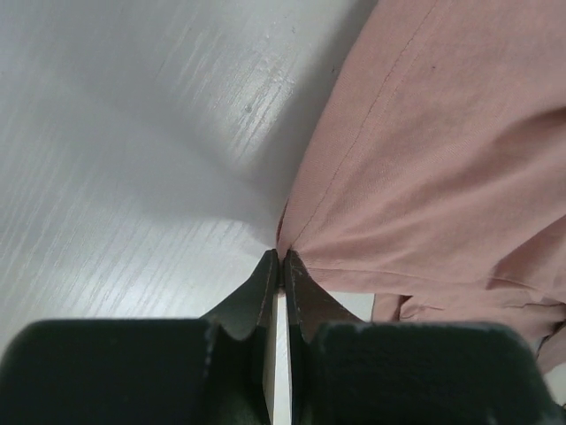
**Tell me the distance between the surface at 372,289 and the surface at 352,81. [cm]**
My estimate is 11.5cm.

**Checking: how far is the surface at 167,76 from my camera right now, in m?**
The depth is 0.121m.

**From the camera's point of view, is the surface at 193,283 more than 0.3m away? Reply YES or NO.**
NO

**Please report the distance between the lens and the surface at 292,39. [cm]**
It's 12.6cm away.

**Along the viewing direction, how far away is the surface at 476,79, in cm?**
14.8cm from the camera.

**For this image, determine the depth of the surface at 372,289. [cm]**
The camera is 19.8cm from the surface at 372,289.

